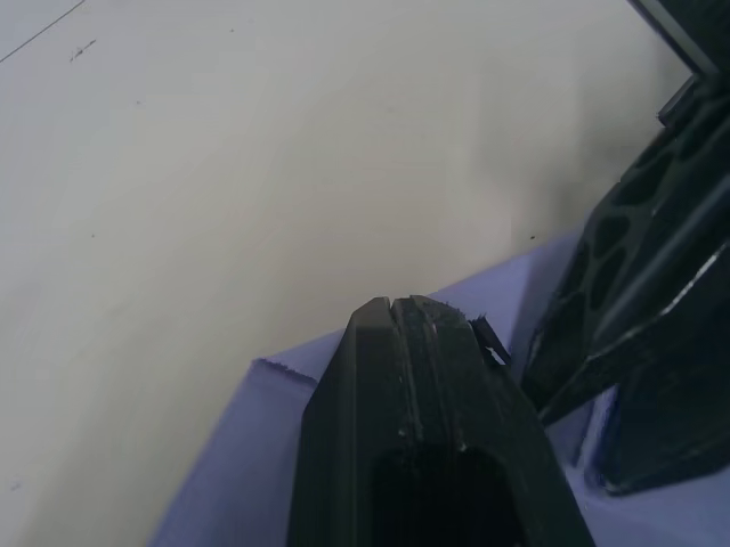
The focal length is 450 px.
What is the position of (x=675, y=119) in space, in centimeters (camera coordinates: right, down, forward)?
(5.7, -2.9, 8.2)

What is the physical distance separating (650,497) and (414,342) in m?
0.06

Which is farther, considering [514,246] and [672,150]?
[514,246]

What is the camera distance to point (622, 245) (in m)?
0.07

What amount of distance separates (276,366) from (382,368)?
1.43 inches

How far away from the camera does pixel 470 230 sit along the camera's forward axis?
11.7cm

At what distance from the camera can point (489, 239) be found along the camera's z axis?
0.11 metres

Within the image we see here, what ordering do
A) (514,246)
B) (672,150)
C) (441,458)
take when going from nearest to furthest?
(441,458), (672,150), (514,246)

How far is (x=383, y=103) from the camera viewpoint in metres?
0.15

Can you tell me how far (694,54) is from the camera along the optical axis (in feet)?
0.26

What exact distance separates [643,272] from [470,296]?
0.04 metres

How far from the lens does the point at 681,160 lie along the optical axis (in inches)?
2.86

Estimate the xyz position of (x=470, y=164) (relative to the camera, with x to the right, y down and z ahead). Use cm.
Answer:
(3.0, -3.1, 12.9)

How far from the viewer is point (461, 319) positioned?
72 millimetres

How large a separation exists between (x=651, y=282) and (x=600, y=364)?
0.01 meters

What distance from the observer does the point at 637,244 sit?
71mm

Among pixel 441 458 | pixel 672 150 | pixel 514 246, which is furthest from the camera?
pixel 514 246

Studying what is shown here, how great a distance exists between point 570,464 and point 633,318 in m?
0.03

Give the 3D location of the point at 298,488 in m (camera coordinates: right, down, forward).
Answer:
(-0.009, 0.030, 0.062)

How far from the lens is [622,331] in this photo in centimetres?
6.7

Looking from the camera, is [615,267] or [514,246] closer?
[615,267]
